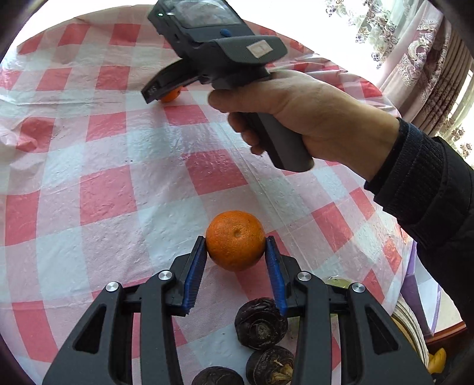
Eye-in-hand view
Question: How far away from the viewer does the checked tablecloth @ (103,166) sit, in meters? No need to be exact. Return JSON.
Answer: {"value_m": 0.15}

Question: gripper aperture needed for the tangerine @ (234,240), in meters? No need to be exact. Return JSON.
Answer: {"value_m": 0.04}

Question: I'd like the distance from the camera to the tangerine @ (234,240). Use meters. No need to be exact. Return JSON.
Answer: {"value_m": 0.11}

